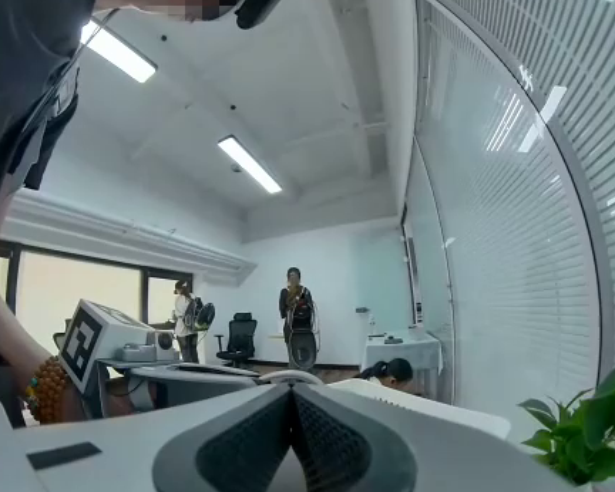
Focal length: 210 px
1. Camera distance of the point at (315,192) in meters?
Approx. 4.04 meters
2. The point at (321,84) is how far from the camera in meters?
Approx. 2.13 meters
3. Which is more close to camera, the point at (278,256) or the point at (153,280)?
The point at (153,280)
